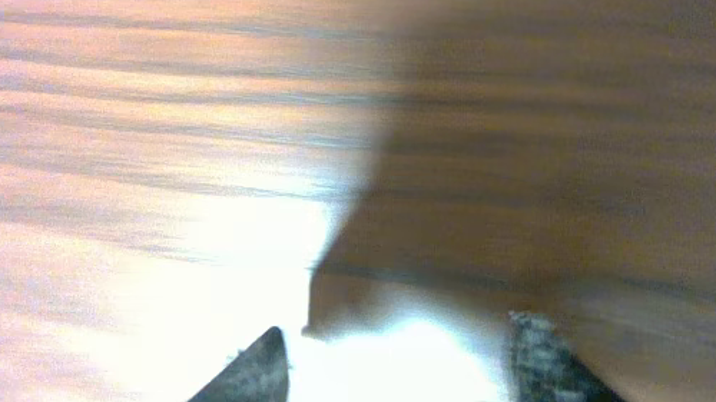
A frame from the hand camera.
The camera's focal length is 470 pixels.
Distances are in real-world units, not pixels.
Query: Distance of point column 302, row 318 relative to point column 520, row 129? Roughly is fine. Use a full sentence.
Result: Point column 520, row 129 and point column 302, row 318 sit about 62 mm from each other.
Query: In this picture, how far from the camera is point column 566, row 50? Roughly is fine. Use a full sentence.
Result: The distance between the lens and point column 566, row 50 is 80 mm.
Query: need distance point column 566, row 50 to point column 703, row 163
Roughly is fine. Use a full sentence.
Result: The distance separating point column 566, row 50 and point column 703, row 163 is roughly 32 mm.
